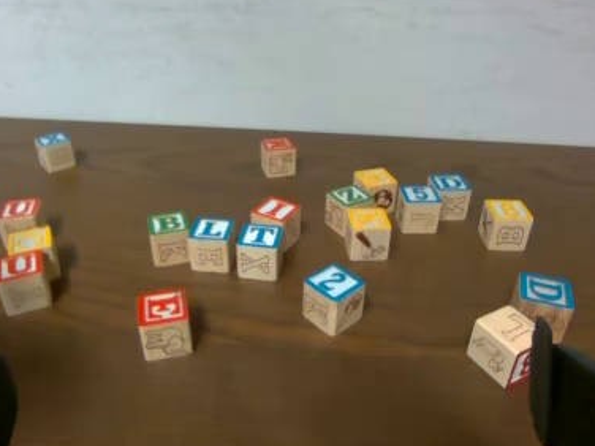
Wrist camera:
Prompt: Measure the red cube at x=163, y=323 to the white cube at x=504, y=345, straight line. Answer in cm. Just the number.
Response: 19.5

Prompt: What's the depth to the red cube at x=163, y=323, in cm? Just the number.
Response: 30.1

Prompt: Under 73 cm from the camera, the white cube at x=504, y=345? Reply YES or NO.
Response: YES

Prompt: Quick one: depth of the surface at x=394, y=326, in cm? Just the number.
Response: 34.7

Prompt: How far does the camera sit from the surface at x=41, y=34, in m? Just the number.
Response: 0.590

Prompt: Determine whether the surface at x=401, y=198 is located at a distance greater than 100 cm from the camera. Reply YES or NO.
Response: NO

